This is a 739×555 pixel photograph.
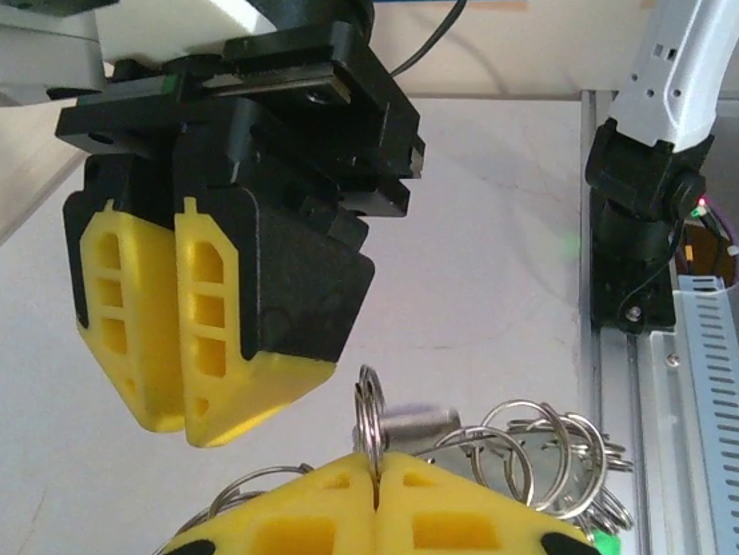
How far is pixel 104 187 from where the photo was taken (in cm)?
14.0

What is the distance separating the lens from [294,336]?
0.13 metres

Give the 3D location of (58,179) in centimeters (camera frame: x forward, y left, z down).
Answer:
(77.4, 46.2, -14.5)

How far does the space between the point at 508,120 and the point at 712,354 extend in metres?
0.40

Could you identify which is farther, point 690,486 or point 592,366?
point 592,366

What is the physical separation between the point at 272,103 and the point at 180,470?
39.5 centimetres

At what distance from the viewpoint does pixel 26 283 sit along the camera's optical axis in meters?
0.62

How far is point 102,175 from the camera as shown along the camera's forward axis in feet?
0.47

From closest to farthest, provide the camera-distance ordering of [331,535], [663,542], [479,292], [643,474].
[331,535]
[663,542]
[643,474]
[479,292]

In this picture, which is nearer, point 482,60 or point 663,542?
point 663,542

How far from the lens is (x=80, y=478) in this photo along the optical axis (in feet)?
1.45

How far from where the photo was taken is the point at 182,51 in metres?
0.13

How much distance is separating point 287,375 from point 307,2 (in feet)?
0.32

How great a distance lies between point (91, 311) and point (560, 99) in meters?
0.75

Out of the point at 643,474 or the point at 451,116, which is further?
the point at 451,116

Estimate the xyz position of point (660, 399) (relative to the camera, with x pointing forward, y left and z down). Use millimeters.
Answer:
(419, -236, 99)

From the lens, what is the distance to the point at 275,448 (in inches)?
17.19

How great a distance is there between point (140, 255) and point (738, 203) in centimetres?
61.5

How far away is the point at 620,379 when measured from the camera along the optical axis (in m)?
0.44

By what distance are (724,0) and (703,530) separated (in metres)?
0.35

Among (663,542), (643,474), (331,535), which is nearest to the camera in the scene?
(331,535)

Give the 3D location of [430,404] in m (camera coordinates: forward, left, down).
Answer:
(0.444, -0.051, 0.108)

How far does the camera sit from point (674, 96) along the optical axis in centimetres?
37.5
